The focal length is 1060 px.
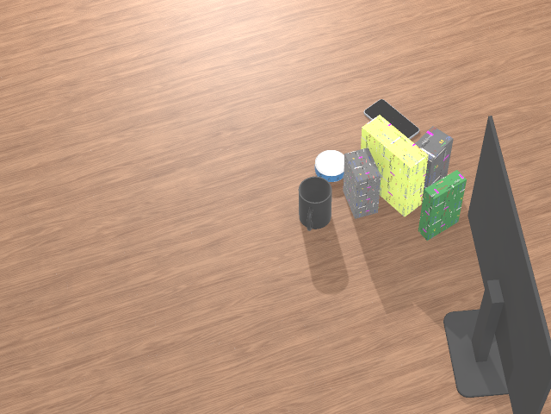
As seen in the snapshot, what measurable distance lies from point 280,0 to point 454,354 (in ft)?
4.084

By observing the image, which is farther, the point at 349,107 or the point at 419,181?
the point at 349,107

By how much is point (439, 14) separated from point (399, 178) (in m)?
0.723

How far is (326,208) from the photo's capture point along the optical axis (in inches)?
103.36

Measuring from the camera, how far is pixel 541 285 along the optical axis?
2.570 m

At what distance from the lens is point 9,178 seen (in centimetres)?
280.2

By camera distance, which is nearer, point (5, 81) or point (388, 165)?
point (388, 165)

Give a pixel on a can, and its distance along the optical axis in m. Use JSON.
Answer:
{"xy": [330, 166], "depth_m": 2.751}

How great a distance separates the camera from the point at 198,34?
308.4 centimetres

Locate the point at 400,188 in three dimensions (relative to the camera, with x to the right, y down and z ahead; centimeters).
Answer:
(30.9, -4.6, 262.4)

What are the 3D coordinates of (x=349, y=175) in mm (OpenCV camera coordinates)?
(183, -77, 2622)

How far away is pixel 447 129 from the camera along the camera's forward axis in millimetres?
2854

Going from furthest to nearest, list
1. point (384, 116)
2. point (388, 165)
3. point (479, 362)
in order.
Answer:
point (384, 116) → point (388, 165) → point (479, 362)

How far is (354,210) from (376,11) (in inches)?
28.90

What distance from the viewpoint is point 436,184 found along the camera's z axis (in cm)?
252.9

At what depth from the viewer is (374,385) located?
2.430 m

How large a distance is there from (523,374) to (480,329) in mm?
257

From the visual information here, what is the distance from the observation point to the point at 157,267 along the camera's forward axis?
2.629 meters

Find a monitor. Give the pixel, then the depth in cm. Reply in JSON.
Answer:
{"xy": [501, 299], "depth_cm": 222.9}
